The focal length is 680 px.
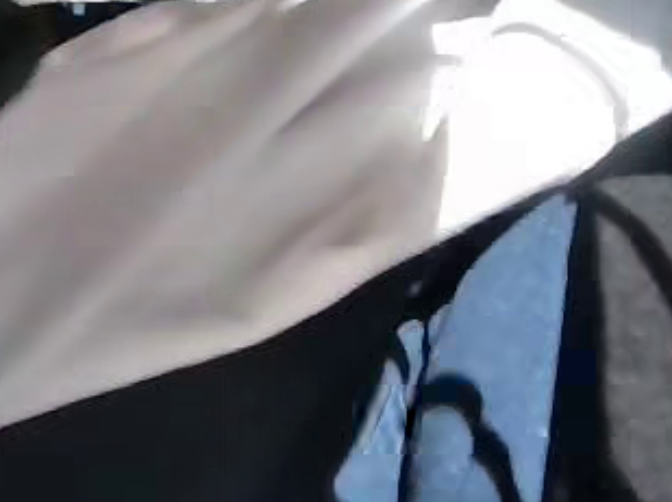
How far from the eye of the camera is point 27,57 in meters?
0.060

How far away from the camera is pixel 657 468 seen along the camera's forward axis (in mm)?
131

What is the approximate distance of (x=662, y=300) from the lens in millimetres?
136

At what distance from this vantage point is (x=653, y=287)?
137 millimetres
